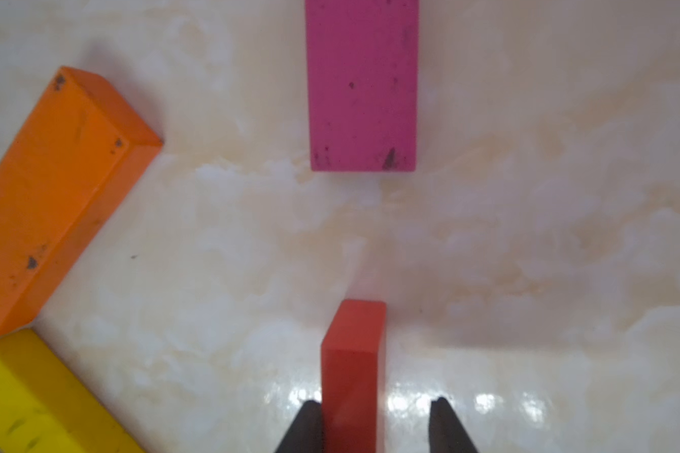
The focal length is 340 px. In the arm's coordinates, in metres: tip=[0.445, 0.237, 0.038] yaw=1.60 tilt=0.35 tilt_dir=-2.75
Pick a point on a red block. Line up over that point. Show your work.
Red block: pixel (353, 367)
Where the gripper would land: (371, 419)
Gap right in the image ≈ -0.003 m
Gap up in the image ≈ 0.019 m
Image right, in the arm's axes = (cos(yaw), sin(yaw)) = (cos(1.60), sin(1.60)) = (-0.029, 1.000)
Image up, in the arm's axes = (-sin(yaw), cos(yaw)) = (-1.000, -0.029)
Move = gap right × image right + gap up × image up = -0.003 × (-0.029, 1.000) + 0.019 × (-1.000, -0.029) = (-0.019, -0.004) m
Goal = tip + move = (0.445, 0.237) + (-0.019, -0.004) = (0.426, 0.233) m
Distance to move = √((-0.019)² + (-0.004)²) = 0.019 m
Lined up before moving (within 0.02 m)? 0.019 < 0.02, so yes
